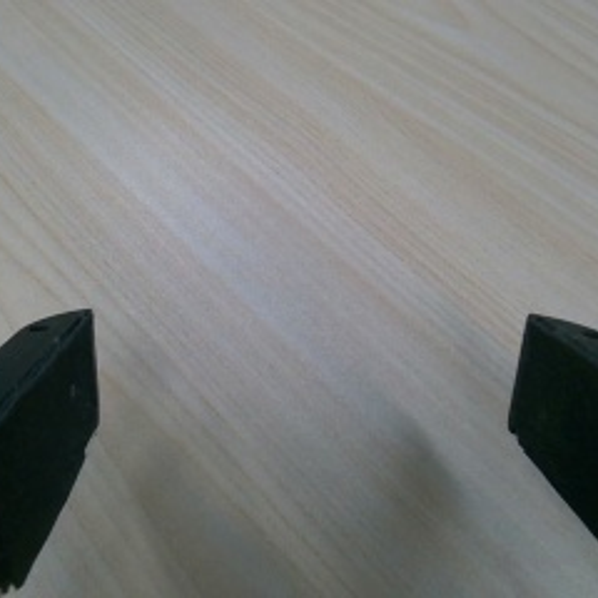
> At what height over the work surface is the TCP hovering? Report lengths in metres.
0.017
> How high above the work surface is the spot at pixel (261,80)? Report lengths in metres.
0.000
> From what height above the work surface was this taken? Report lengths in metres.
0.120
